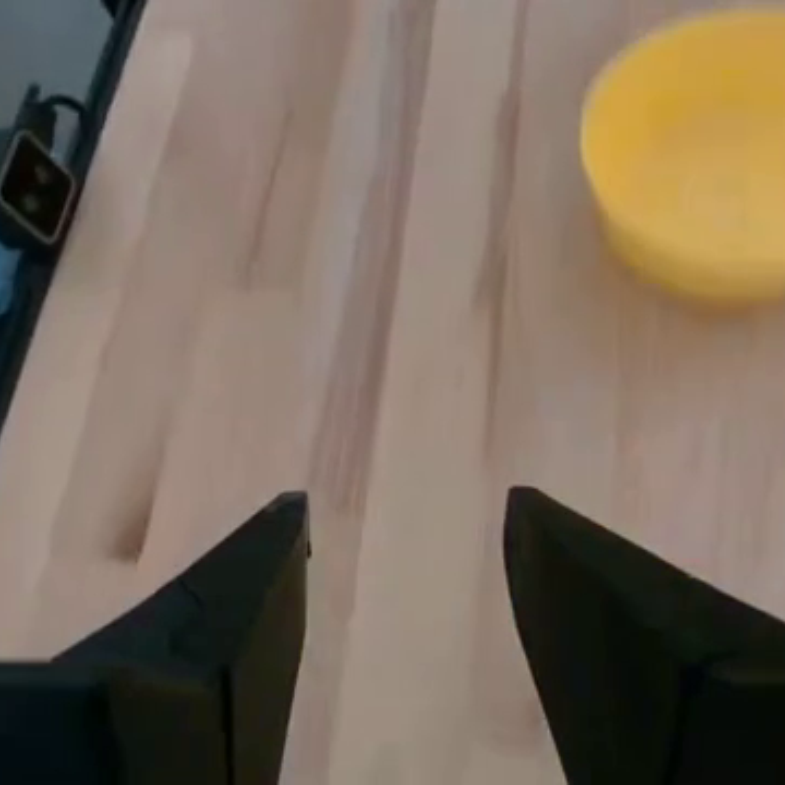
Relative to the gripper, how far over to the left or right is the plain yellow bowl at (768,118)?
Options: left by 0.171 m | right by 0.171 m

right by 0.171 m

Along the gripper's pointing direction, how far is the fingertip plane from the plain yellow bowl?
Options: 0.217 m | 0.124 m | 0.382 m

0.217 m

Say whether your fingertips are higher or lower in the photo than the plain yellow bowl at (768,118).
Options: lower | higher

lower

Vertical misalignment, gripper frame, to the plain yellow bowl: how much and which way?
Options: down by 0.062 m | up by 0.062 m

up by 0.062 m

